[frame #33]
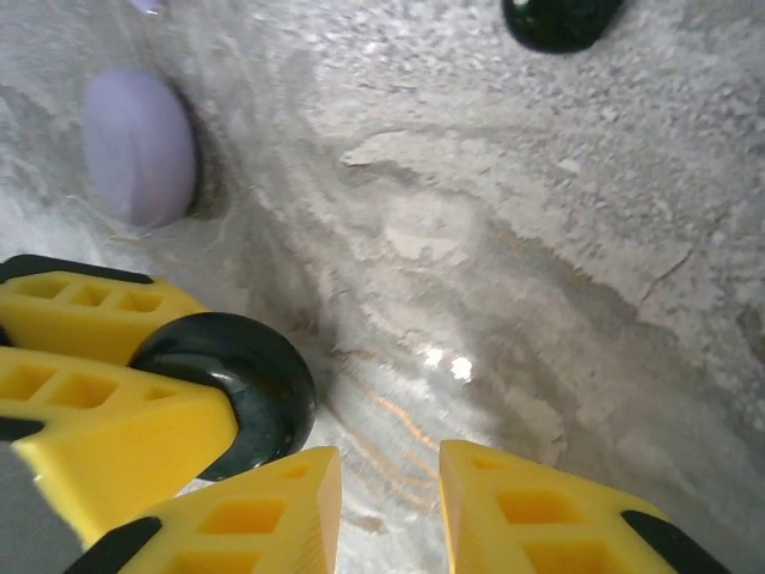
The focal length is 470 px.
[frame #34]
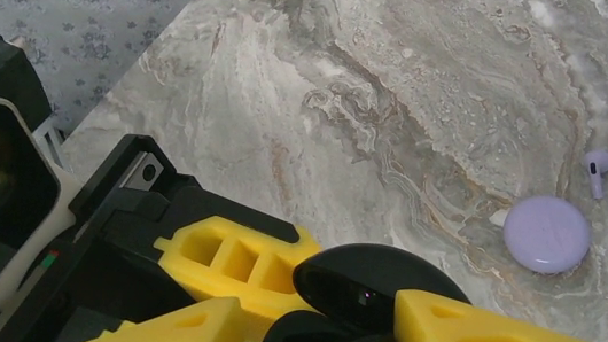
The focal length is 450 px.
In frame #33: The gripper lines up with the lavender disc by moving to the left.
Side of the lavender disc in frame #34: right.
